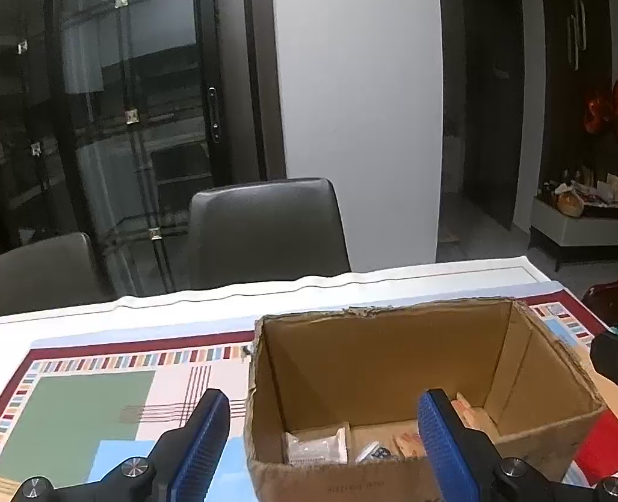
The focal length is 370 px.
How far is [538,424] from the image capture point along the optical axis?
24.2cm

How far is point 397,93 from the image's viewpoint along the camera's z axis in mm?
1220

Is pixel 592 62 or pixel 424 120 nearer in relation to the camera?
pixel 424 120

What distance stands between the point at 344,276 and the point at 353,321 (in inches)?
14.33

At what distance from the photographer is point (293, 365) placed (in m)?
0.313

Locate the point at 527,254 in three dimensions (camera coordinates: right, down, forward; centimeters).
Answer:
(149.7, -2.0, 223.9)

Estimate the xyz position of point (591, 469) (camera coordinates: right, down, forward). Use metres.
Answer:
(0.292, 0.213, 0.246)

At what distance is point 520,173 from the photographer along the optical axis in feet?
7.874

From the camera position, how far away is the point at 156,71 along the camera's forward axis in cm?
121.8

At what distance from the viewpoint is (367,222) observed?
1.420m

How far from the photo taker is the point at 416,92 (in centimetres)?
122.2

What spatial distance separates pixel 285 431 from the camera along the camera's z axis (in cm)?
34.3

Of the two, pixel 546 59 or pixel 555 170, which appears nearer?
pixel 546 59

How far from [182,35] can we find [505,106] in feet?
7.948

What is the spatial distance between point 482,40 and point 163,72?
2720 millimetres

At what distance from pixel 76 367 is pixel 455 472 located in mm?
576

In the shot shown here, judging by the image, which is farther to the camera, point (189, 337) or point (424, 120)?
point (424, 120)
